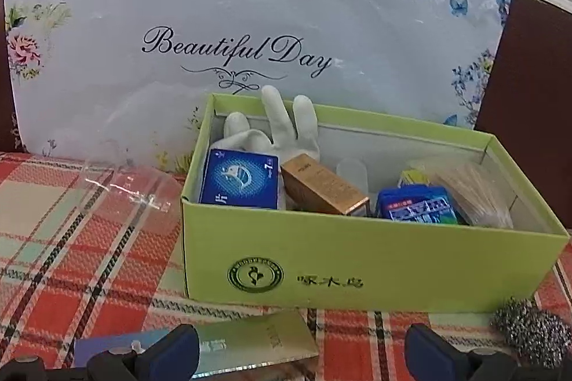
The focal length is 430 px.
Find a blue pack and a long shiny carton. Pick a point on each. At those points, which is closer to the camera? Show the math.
Blue pack: at (415, 205), depth ≈ 29.6 cm
Long shiny carton: at (215, 344), depth ≈ 24.3 cm
Compare the depths: 24.3 < 29.6
Closer: long shiny carton
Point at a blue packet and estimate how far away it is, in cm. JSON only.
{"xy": [238, 179], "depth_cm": 32.2}
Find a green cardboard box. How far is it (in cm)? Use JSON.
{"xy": [365, 263], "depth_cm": 27.7}
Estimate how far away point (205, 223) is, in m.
0.247
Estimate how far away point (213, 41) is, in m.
0.352
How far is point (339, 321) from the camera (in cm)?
30.1
